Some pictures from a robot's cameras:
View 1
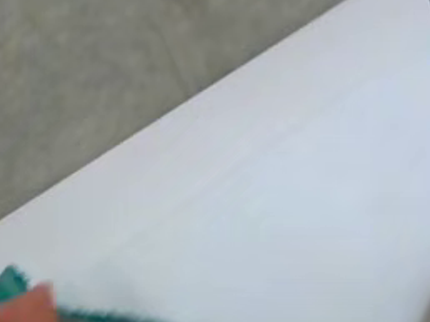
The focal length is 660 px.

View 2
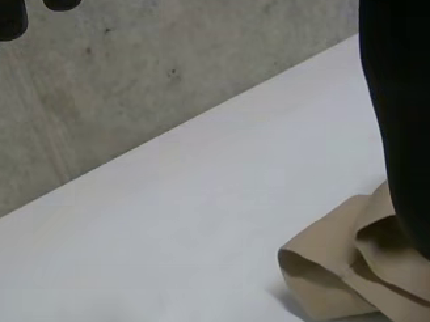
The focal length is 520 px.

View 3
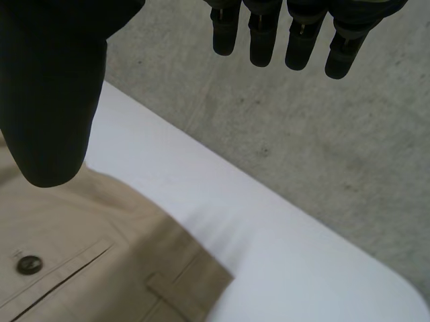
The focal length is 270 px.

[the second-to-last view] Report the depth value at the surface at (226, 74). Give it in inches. 32.6 inches.
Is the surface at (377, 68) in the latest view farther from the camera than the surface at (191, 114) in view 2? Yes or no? No.
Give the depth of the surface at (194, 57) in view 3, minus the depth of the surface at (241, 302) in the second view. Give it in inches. 11.2 inches.
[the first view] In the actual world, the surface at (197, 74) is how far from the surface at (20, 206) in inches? 8.7 inches.
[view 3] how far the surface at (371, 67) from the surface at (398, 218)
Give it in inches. 12.8 inches.
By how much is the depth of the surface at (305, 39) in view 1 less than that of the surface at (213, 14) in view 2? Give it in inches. 4.4 inches.
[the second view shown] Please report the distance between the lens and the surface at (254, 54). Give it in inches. 33.6 inches.
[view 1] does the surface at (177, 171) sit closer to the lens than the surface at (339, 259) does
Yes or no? No.
